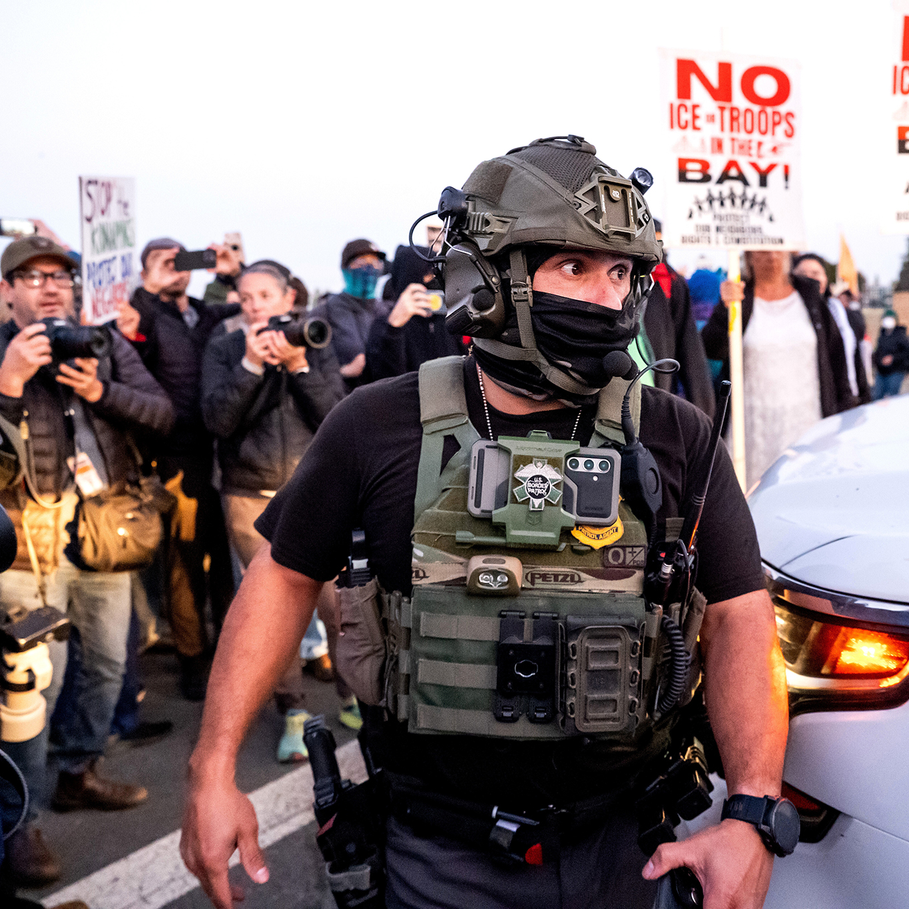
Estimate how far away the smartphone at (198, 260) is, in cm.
360.0
